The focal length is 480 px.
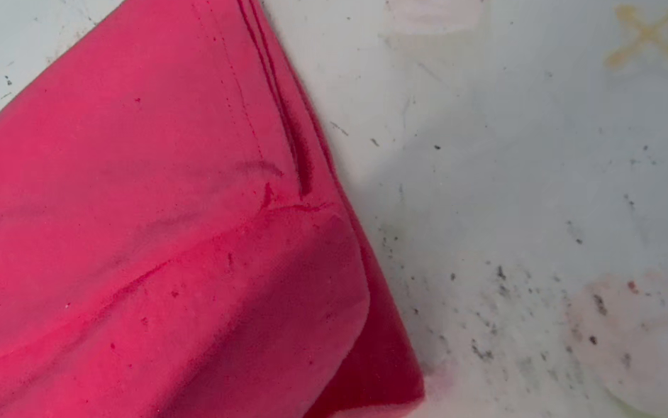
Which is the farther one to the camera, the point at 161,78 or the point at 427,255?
the point at 161,78

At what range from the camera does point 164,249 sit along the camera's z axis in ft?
0.63

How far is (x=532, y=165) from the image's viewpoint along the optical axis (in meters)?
0.18

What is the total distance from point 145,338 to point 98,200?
6.8 cm

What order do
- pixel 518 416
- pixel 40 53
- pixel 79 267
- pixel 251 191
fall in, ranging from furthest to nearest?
pixel 40 53
pixel 79 267
pixel 251 191
pixel 518 416

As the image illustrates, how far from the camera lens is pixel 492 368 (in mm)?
165

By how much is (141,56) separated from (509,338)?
194 millimetres

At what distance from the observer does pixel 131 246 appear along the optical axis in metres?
0.20

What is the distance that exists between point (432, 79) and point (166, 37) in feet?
0.40

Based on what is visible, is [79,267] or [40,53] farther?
[40,53]

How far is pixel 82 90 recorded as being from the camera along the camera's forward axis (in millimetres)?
231

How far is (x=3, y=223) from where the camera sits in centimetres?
22.2

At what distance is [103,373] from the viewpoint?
190mm

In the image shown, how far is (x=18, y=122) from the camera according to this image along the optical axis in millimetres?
234

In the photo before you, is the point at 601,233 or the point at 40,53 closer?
the point at 601,233

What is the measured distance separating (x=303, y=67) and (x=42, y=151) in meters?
0.14

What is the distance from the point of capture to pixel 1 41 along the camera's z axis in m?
0.27

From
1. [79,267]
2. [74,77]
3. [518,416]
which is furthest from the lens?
[74,77]

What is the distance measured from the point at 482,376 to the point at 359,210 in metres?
0.07

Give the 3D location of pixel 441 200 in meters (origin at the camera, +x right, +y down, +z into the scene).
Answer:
(0.036, -0.002, 0.182)

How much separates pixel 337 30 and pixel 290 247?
0.288ft

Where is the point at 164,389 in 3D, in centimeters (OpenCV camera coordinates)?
(-6.9, 6.9, 18.2)

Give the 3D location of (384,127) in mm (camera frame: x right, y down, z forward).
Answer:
(17, -28, 194)
